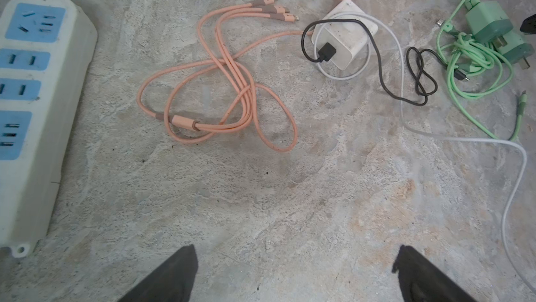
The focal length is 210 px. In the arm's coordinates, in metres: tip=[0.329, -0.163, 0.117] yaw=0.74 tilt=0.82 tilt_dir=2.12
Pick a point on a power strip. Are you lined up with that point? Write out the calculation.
Power strip: at (48, 38)
Going straight down, the gripper lands at: (269, 235)
Gap right in the image ≈ -0.191 m
Gap up in the image ≈ 0.146 m
Image right, in the arm's axes = (cos(yaw), sin(yaw)) = (cos(0.74), sin(0.74)) = (0.738, 0.674)
Image up, in the arm's axes = (-sin(yaw), cos(yaw)) = (-0.674, 0.738)
Move = gap right × image right + gap up × image up = -0.191 × (0.738, 0.674) + 0.146 × (-0.674, 0.738) = (-0.239, -0.021) m
Goal = tip + move = (0.329, -0.163) + (-0.239, -0.021) = (0.090, -0.184) m
Distance to move = √((-0.239)² + (-0.021)²) = 0.240 m
Lined up (within 0.02 m)? 0.240 ≥ 0.02, so no
